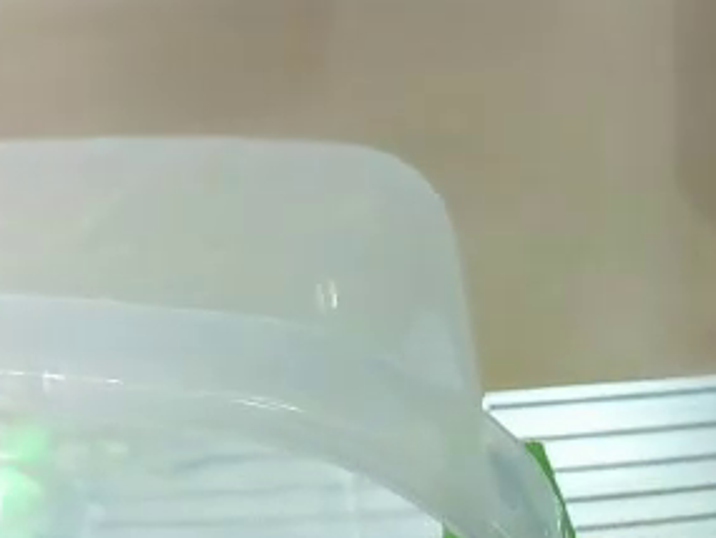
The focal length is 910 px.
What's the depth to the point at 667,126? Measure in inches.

It's roughly 13.9 inches from the lens.

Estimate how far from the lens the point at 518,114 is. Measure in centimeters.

Roughly 35.4 centimeters.

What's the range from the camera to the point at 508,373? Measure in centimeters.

41.1 centimeters from the camera.

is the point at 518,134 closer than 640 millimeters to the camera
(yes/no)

Yes.

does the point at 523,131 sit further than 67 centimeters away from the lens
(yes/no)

No.

